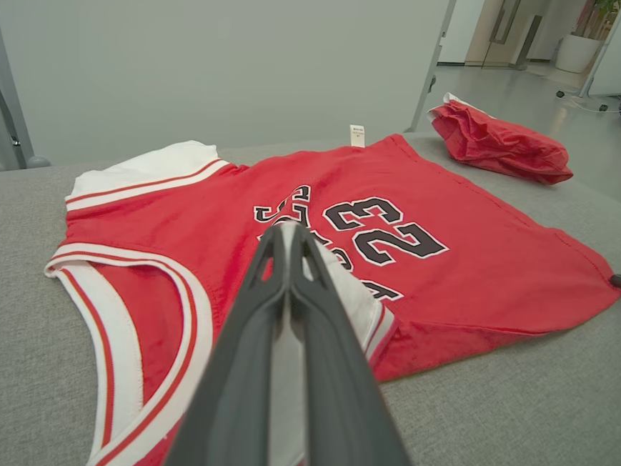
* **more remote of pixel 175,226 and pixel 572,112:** pixel 572,112
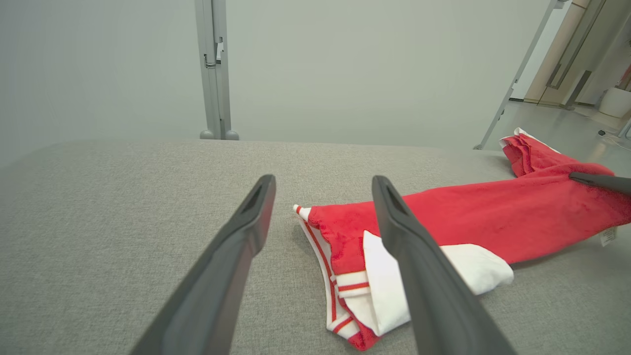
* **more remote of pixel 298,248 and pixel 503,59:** pixel 503,59
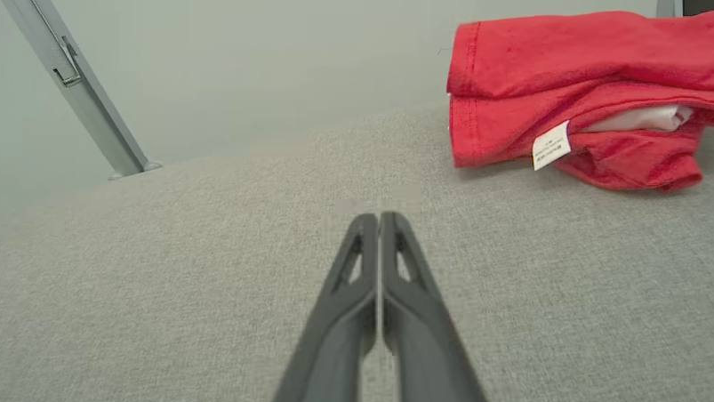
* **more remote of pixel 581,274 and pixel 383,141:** pixel 383,141
